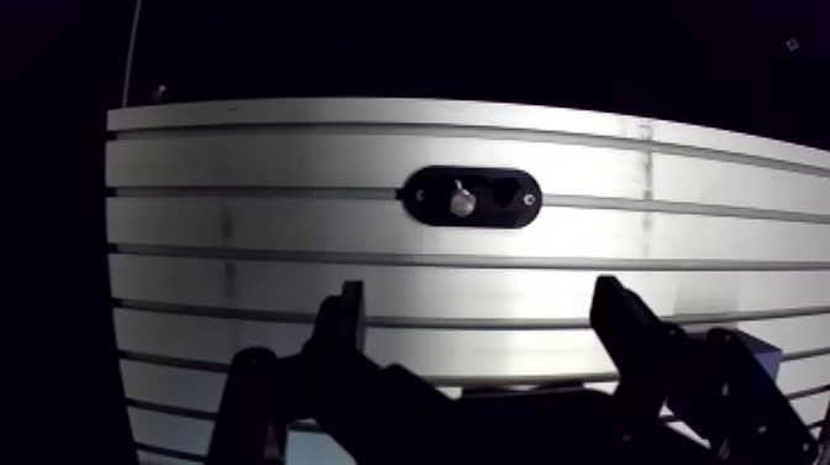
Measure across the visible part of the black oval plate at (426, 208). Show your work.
Actual span ≈ 4.4 cm
Opposite edges: (469, 226), (471, 167)
Span in the image = √((471 − 469)² + (226 − 167)²) = 59 px
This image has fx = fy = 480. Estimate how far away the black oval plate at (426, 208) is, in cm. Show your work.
Distance from the camera = focal length × actual span / span in the image = 480 × 4.4 / 59 = 35.8 cm
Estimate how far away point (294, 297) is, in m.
0.369
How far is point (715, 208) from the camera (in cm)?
36.1
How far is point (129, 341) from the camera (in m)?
0.376
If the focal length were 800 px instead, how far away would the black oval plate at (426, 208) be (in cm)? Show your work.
Distance from the camera = focal length × actual span / span in the image = 800 × 4.4 / 59 = 59.7 cm
